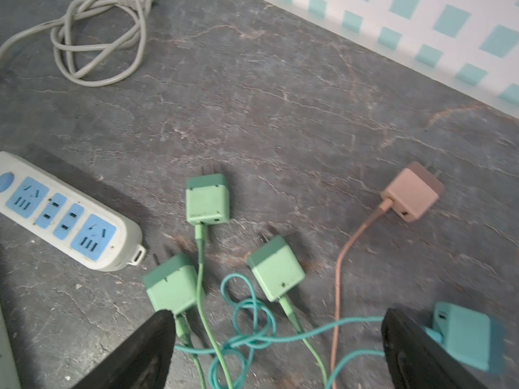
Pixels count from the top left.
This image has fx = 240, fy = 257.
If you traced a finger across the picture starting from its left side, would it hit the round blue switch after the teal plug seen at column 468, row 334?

no

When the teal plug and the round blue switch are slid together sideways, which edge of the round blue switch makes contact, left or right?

right

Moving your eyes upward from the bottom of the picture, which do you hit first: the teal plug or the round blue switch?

the teal plug

